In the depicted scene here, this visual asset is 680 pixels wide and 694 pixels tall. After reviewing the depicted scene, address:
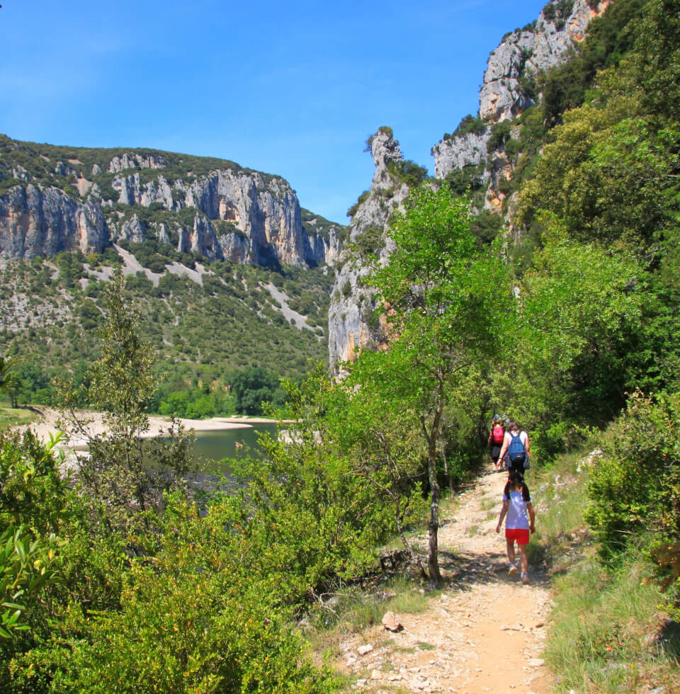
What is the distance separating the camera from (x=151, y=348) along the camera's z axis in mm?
10930

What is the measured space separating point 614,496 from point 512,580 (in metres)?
2.83

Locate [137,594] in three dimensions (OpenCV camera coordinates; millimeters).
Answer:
(-1701, 2075, 3957)

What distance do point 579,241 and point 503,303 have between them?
14131mm

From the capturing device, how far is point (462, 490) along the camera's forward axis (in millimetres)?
17031

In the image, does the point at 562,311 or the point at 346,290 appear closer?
the point at 562,311

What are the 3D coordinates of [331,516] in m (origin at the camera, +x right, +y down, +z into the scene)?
(-0.13, 2.54, 7.06)

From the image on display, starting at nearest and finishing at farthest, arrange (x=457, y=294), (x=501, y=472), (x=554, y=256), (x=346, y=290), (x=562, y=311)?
(x=457, y=294)
(x=562, y=311)
(x=554, y=256)
(x=501, y=472)
(x=346, y=290)

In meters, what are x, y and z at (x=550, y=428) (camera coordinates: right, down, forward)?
(5.94, 2.31, 13.34)

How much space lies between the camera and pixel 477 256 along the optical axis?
739 centimetres

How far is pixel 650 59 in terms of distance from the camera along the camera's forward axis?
13.8m

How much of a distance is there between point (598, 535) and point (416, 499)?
10.5 feet

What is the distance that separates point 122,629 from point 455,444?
54.6 ft

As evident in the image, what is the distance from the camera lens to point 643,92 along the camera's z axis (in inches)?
582

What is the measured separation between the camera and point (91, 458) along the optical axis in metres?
10.1

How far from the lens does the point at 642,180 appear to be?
12.9 m

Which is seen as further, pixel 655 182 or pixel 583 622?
pixel 655 182

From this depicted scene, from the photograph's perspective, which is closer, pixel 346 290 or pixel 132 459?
pixel 132 459

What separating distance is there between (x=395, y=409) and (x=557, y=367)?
8.14 meters

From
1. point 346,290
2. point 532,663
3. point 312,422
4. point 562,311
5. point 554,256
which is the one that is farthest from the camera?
point 346,290

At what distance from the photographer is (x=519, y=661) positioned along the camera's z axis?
4754mm

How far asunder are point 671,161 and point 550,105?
33.2 meters

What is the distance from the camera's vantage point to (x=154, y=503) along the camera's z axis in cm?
988
